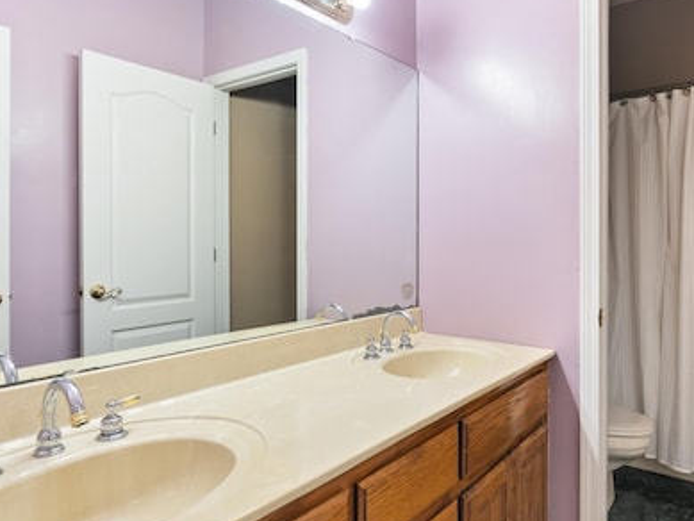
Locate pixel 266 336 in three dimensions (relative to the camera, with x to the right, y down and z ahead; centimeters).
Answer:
(-22, 21, 156)

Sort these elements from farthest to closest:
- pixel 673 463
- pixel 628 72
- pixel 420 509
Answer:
1. pixel 628 72
2. pixel 673 463
3. pixel 420 509

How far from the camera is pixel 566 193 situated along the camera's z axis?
1.73 metres

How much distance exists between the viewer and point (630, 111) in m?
2.63

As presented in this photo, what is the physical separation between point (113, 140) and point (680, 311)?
243cm

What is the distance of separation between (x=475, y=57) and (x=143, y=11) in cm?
114

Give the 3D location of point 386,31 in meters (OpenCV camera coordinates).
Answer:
(0.15, -0.85, 2.01)

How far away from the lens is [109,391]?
121 centimetres

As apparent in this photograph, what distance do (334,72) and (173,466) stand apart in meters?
1.32

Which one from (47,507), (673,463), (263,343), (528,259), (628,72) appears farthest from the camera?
(628,72)

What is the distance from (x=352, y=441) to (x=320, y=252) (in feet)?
2.86

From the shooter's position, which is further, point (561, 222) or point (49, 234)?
point (561, 222)

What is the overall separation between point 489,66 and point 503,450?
1265mm

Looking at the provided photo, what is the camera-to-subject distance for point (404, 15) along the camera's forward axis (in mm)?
2065

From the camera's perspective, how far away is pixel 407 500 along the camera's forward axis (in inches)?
44.0

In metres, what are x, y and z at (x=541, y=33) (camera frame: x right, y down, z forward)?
(0.65, -0.75, 1.77)

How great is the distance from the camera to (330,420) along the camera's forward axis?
1.15 meters

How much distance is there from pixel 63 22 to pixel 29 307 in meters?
0.60

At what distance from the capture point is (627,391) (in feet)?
8.63

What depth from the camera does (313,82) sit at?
1774 mm

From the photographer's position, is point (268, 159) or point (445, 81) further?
point (445, 81)

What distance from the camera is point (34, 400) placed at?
1094 mm

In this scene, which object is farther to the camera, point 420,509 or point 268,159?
point 268,159
